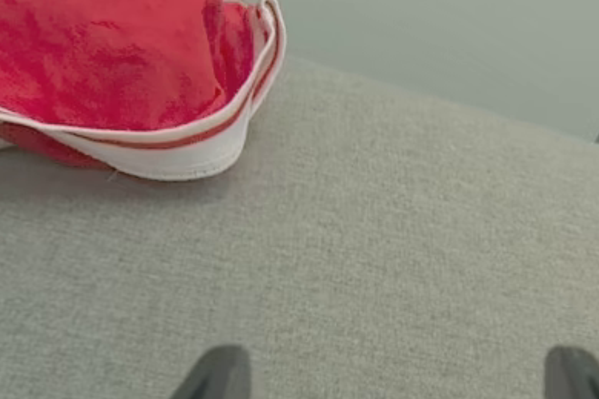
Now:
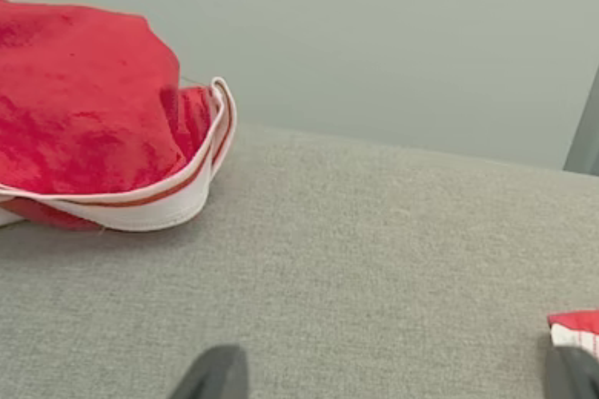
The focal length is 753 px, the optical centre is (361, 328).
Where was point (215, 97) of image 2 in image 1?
[264, 20]
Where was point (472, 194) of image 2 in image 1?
[537, 170]
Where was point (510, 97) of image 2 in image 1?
[553, 55]
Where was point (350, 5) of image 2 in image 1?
out of view
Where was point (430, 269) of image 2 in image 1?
[500, 262]
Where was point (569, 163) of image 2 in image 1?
out of view
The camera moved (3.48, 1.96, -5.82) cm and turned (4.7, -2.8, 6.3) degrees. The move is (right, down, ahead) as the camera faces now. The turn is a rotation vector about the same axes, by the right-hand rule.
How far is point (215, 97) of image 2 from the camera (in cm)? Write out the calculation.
Match in image 1: (264, 20)
Lens distortion: small
Corrected for the turn = (264, 20) rotated by (-4.7, 2.8, -6.3) degrees = (275, 101)
Shift in x = 275 - 215 = 60 px
Pixels from centre = 275 - 361 = -86 px
Depth = (focal length * move right - pixels from centre * move ahead) / shift = (753 * 3.48 - (-86) * (-5.82)) / 60 = (2620.44 - 500.52) / 60 = 2119.92 / 60 = 35.3 cm
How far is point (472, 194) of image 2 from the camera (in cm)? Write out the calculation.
Match in image 1: (537, 170)
Lens distortion: small
Corrected for the turn = (537, 170) rotated by (-4.7, 2.8, -6.3) degrees = (558, 212)
Shift in x = 558 - 472 = 86 px
Pixels from centre = 558 - 361 = 197 px
Depth = (focal length * move right - pixels from centre * move ahead) / shift = (753 * 3.48 - 197 * (-5.82)) / 86 = (2620.44 - (-1146.54)) / 86 = 3766.98 / 86 = 43.8 cm
